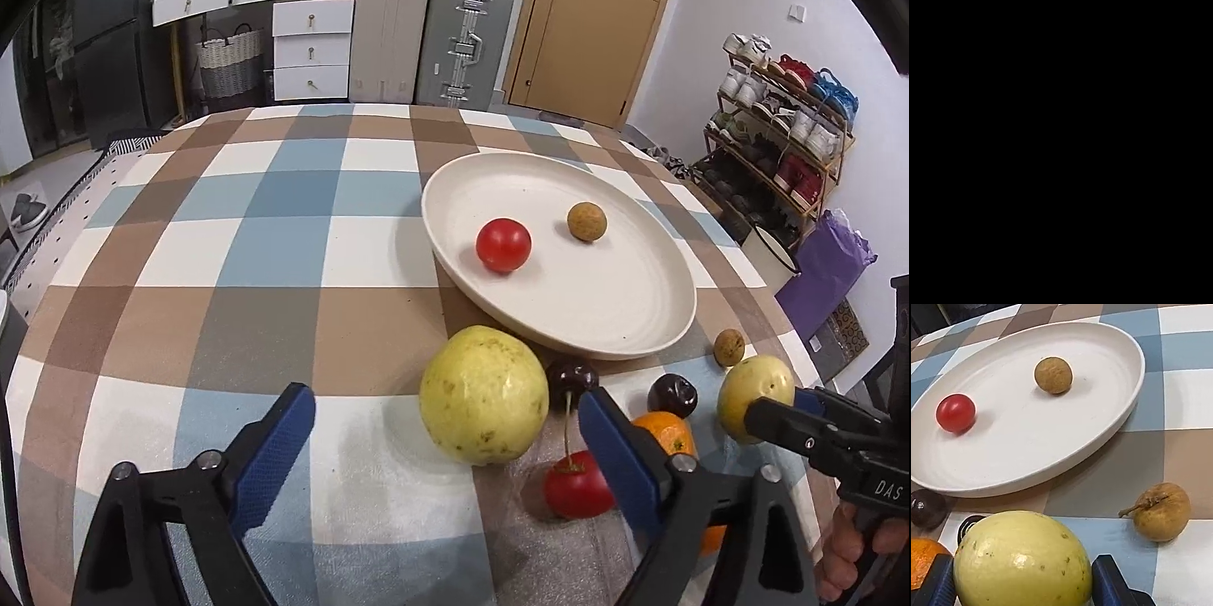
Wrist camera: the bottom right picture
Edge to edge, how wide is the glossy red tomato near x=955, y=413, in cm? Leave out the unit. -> 3.3
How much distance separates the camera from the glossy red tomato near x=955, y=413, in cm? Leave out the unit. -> 25.1
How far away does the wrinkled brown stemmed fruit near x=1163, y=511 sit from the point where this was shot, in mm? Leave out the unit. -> 133
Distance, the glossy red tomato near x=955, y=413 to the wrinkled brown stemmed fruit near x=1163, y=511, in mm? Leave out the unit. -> 176
